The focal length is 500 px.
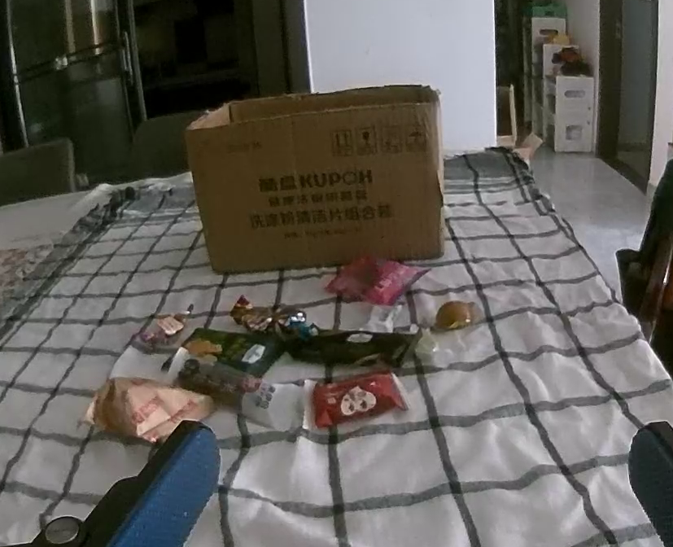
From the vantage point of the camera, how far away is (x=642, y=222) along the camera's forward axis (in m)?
2.180

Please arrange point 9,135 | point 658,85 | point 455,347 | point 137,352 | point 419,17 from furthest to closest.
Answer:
point 658,85 → point 9,135 → point 419,17 → point 137,352 → point 455,347

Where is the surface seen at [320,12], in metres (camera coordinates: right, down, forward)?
(-0.078, -0.816, 1.435)

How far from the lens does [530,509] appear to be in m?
0.214

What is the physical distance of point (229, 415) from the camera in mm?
311

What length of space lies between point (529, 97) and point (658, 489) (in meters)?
4.169

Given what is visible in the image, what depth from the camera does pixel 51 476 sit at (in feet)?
0.896

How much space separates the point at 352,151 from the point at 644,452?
0.372m

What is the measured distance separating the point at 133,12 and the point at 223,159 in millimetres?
1605

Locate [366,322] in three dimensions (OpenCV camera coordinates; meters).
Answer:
(0.023, 0.038, 0.392)

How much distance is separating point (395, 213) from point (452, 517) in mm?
289

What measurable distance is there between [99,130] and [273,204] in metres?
1.736

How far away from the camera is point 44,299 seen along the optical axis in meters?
0.515

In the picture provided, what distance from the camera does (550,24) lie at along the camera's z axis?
3554 mm

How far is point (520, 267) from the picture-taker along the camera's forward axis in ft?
1.421

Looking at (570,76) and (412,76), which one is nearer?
(412,76)

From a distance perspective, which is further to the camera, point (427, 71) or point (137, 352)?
point (427, 71)

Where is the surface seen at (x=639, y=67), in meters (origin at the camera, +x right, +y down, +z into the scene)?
(1.857, -1.328, 2.558)

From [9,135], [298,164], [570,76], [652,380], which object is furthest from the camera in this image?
[570,76]

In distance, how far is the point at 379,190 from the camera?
1.452 feet

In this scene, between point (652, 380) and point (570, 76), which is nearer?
point (652, 380)

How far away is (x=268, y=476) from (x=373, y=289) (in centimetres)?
18.8

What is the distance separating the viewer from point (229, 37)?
1.694m
